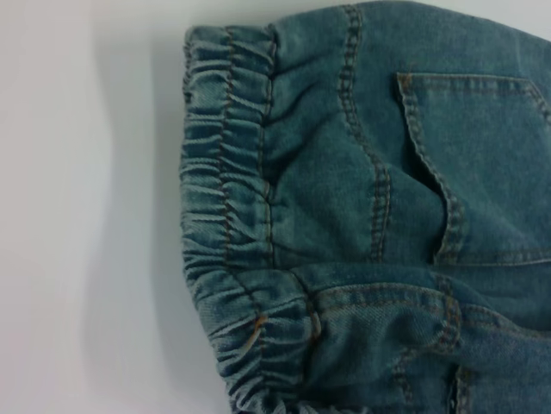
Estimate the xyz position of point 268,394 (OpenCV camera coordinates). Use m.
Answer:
(-0.001, 0.071, 0.202)

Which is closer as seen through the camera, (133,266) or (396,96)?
(133,266)

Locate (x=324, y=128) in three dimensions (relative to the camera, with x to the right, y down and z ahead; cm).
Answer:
(2.6, -3.8, 24.8)

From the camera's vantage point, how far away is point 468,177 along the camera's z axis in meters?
0.30

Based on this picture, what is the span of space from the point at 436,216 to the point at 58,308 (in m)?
0.18

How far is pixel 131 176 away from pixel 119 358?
71 mm

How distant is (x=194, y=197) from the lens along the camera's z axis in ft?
0.70

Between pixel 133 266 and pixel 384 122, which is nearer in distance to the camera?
pixel 133 266

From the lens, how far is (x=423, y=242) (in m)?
0.27

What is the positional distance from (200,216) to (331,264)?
0.202 ft

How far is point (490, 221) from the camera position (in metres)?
0.29

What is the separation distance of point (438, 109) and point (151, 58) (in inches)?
6.41

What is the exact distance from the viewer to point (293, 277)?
220 millimetres

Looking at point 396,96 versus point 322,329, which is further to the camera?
point 396,96

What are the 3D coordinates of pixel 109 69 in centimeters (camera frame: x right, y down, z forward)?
(-6.7, -5.9, 22.3)

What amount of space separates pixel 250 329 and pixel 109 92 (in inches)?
4.46

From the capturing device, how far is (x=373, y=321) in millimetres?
221

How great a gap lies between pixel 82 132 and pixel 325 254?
113 mm

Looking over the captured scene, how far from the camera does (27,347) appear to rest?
18.4 cm

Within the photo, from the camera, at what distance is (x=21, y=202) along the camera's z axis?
195mm

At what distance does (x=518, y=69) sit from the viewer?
335mm
